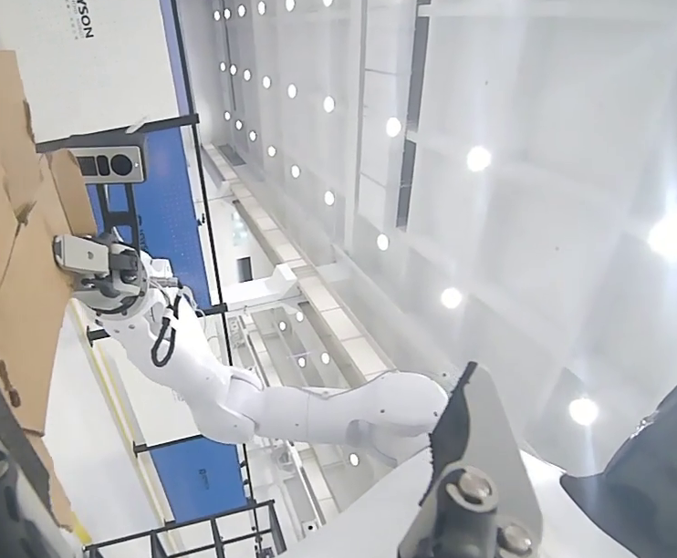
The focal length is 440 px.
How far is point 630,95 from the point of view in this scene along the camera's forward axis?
371.1 centimetres

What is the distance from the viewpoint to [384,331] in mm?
5921

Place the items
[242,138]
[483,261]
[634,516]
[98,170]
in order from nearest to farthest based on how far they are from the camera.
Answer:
[98,170] < [634,516] < [483,261] < [242,138]

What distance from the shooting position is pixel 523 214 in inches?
177.79

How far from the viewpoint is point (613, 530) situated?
1.527 feet

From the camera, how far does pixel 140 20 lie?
247.9 centimetres

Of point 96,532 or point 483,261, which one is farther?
point 483,261

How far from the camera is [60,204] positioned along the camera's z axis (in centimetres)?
26.8

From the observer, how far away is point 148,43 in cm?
254.3

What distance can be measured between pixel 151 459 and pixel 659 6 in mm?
5051

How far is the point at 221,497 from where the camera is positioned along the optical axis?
11.889 feet

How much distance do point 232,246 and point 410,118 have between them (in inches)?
119.72

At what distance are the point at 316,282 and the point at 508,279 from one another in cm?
287.3

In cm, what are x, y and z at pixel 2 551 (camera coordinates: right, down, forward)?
(-5.2, 4.2, 5.3)

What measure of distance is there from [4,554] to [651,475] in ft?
2.049

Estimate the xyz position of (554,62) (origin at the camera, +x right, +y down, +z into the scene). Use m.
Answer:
(1.681, -1.702, 4.085)

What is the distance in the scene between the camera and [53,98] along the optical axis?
2.464 m

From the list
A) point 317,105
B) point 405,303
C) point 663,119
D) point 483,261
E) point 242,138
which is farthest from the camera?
point 242,138

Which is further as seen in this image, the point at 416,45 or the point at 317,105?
the point at 317,105

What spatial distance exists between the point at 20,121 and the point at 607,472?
0.665 m

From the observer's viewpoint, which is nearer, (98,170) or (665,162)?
(98,170)

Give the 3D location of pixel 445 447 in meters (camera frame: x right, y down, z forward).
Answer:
(0.024, 0.038, 0.101)

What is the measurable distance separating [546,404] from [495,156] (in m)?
2.377
